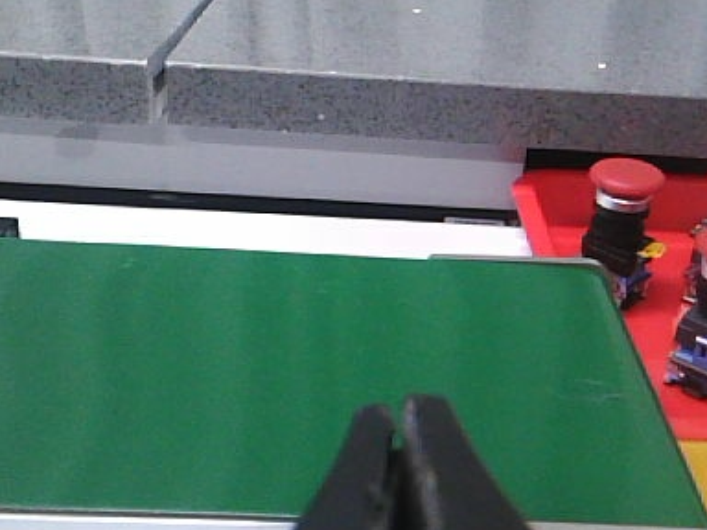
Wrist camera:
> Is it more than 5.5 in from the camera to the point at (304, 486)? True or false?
true
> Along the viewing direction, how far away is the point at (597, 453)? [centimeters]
That's 28.3 cm.
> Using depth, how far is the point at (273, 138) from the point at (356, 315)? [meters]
About 0.224 m.
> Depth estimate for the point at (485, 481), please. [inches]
3.7 in.
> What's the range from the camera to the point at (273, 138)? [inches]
That's 21.4 in.
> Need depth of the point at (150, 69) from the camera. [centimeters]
The camera is 51.9 cm from the point at (150, 69).
